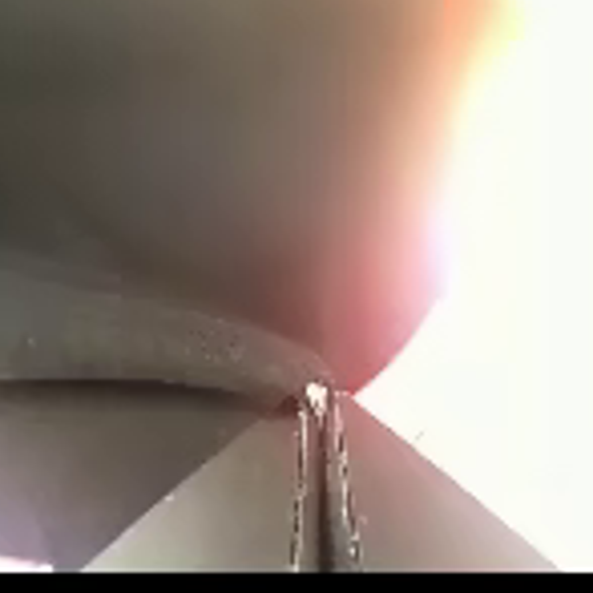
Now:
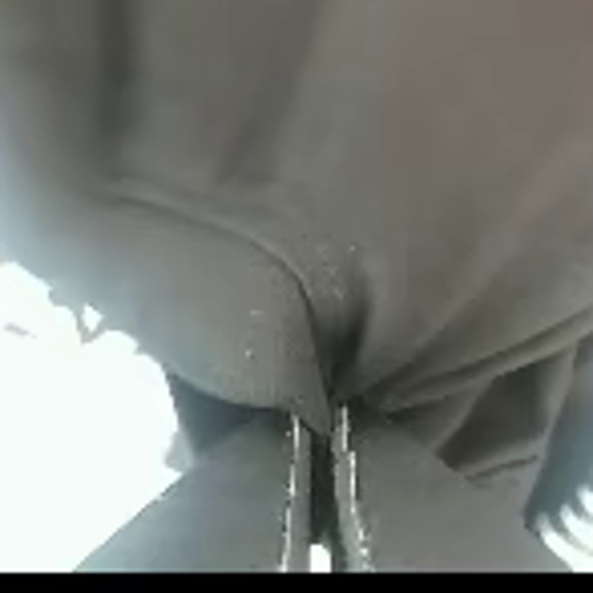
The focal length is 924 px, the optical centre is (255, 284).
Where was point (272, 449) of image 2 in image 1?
on the gripper
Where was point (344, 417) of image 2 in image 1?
on the gripper
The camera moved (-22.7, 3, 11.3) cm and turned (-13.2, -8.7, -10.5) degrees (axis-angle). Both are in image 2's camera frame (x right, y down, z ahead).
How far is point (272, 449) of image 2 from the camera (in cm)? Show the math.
In image 1: it moves with the camera, so can't triangulate
Estimated depth ≈ 13.5 cm
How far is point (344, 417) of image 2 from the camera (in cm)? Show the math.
In image 1: it moves with the camera, so can't triangulate
Estimated depth ≈ 15.0 cm
